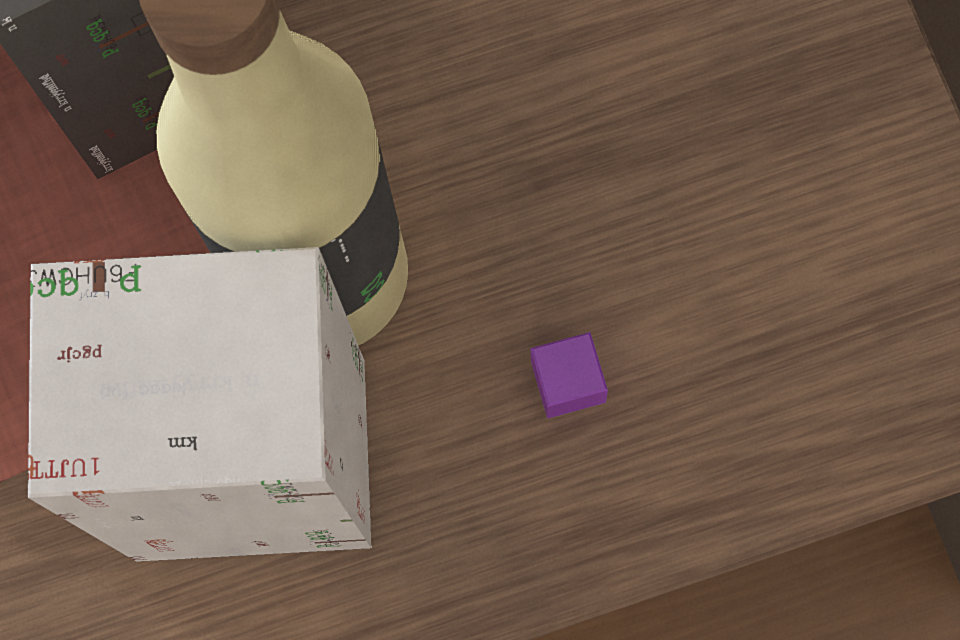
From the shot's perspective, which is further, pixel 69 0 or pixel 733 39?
pixel 733 39

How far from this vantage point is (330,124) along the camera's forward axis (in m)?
0.479

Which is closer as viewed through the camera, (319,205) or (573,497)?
(319,205)

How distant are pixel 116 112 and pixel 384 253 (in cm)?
10.9

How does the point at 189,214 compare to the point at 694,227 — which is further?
the point at 694,227

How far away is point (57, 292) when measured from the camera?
1.628 feet

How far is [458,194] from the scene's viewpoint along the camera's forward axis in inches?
25.31

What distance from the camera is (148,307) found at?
0.494 m

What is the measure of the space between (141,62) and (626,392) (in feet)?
0.643

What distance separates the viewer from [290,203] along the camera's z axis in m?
0.486

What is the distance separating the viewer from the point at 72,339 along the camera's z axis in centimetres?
49.3

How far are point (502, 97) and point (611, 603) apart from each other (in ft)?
0.604

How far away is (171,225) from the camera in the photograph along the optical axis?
2.106ft

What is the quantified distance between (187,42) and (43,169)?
0.257 meters

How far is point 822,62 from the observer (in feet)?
2.136

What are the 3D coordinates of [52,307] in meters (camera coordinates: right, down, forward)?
(-0.117, -0.003, 0.495)

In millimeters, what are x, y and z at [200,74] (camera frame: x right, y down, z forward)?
(-66, -58, 428)

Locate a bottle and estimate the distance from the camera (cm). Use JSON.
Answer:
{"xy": [277, 149], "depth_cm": 46.8}
